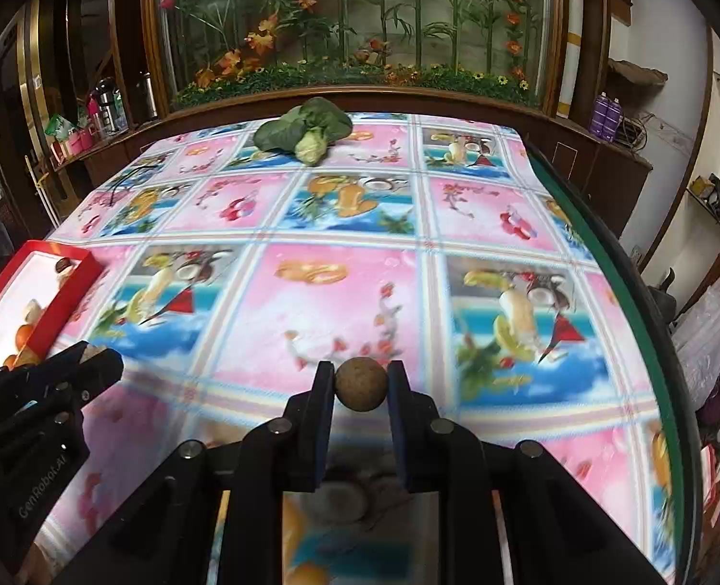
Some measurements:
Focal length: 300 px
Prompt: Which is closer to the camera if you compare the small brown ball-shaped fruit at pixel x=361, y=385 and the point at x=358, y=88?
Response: the small brown ball-shaped fruit at pixel x=361, y=385

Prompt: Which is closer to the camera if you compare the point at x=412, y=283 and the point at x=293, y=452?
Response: the point at x=293, y=452

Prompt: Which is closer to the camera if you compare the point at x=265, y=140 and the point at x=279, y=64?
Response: the point at x=265, y=140

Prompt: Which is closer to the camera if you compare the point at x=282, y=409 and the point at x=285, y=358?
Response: the point at x=282, y=409

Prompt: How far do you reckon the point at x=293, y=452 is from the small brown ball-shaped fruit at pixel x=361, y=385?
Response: 41mm

